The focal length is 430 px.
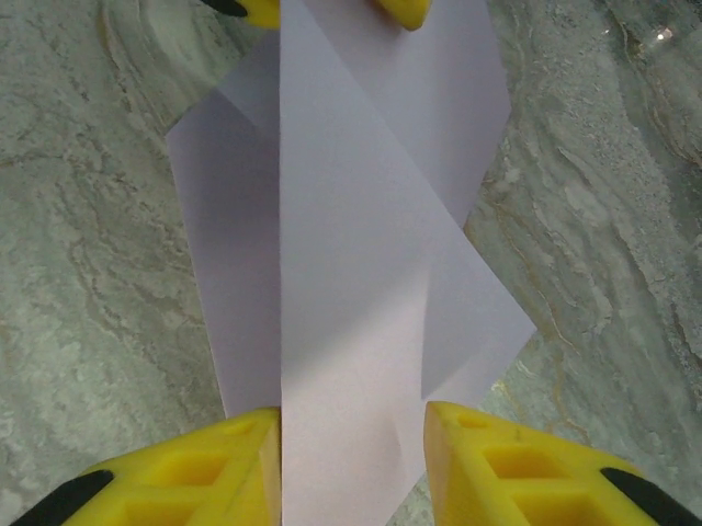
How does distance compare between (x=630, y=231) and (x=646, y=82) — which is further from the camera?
(x=646, y=82)

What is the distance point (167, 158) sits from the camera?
0.13 m

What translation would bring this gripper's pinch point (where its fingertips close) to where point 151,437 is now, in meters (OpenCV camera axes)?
(-0.050, 0.007, 0.010)

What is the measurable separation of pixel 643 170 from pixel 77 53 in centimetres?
23.3

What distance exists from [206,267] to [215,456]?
0.199 feet

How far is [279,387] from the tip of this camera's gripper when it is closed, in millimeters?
30

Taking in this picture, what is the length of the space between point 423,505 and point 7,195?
0.14 m

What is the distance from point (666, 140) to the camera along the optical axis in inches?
8.45

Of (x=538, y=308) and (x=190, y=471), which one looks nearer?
(x=190, y=471)

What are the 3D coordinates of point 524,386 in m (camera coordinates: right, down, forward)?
(0.057, 0.041, 0.142)

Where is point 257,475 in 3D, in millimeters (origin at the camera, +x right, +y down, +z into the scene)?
(-15, 34, 68)

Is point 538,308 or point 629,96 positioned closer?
point 538,308

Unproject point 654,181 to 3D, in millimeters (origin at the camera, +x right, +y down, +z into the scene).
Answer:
(143, -39, 201)

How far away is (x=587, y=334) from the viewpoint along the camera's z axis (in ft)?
0.52

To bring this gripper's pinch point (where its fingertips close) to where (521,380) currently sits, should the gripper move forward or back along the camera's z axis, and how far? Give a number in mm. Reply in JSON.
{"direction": "forward", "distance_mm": 49}

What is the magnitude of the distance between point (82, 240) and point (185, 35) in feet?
0.26

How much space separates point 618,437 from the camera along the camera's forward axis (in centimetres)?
14.8

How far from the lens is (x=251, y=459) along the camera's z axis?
0.224 ft

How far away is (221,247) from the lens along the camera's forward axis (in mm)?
123

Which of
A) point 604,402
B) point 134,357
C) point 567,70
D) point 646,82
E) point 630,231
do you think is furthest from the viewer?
point 646,82

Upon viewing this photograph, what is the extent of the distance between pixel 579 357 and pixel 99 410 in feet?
0.50

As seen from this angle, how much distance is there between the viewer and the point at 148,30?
138 millimetres

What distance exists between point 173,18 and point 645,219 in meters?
0.21

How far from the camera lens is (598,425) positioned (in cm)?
14.6

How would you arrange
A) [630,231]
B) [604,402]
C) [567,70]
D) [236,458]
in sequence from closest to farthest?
1. [236,458]
2. [604,402]
3. [630,231]
4. [567,70]

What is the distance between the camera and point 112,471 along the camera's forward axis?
6.7 centimetres

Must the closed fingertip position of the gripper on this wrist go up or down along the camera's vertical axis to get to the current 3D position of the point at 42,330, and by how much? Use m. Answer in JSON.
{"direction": "up", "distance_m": 0.019}
